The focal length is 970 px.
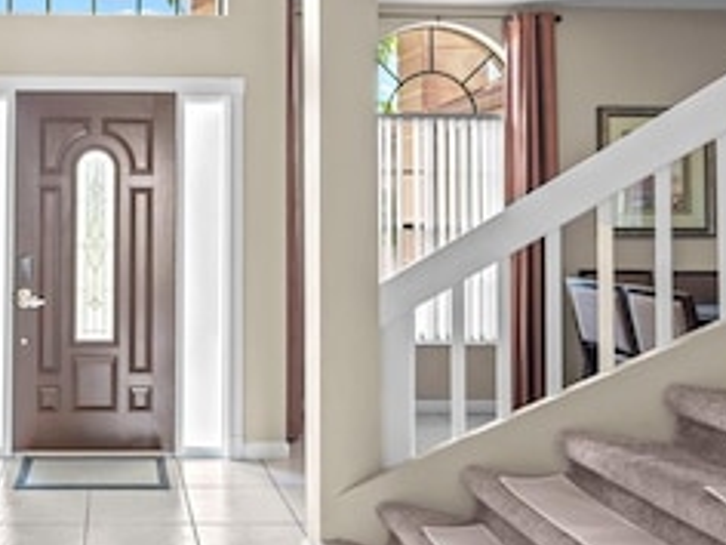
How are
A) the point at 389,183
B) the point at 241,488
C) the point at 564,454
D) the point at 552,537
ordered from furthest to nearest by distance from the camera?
1. the point at 389,183
2. the point at 241,488
3. the point at 564,454
4. the point at 552,537

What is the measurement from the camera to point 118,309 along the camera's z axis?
17.4ft

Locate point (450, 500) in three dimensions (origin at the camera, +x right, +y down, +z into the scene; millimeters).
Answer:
(274, 792, 3681)

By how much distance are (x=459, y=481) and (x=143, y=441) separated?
7.65 ft

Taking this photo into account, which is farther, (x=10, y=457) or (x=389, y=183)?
(x=389, y=183)

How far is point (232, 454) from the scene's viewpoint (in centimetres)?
538

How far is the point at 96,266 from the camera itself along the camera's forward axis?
528cm

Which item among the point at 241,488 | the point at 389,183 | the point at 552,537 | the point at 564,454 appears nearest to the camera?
the point at 552,537

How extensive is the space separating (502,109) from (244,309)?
9.30ft

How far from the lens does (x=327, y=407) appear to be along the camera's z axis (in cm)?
364

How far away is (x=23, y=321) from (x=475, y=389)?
3.44m

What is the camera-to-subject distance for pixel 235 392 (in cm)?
539

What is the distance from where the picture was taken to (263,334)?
5432 mm

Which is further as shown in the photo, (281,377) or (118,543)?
(281,377)

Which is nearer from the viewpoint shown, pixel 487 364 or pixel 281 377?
pixel 281 377

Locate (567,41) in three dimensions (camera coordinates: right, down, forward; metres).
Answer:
(1.38, -1.64, 7.22)

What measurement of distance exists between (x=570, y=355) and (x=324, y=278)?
3951mm

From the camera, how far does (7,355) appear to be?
16.9 ft

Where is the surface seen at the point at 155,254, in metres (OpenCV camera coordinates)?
(-1.17, -0.10, 5.34)

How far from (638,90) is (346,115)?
429 cm

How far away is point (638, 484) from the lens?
9.88 ft

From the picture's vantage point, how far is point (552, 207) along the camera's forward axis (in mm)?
3657

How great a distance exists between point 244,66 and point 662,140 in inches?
98.9
